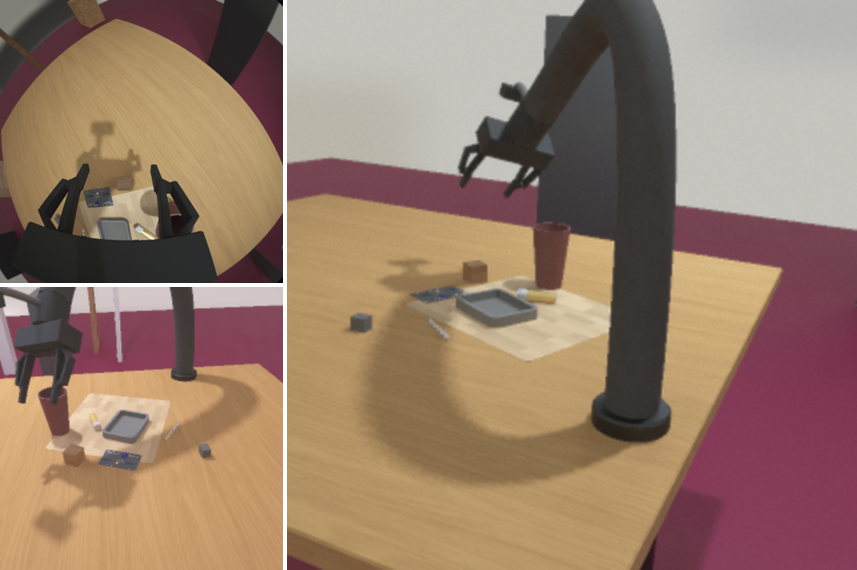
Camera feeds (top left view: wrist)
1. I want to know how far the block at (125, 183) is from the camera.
about 0.28 meters
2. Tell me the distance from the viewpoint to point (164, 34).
about 1.21 meters
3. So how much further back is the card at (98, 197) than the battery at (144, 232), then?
about 0.05 meters
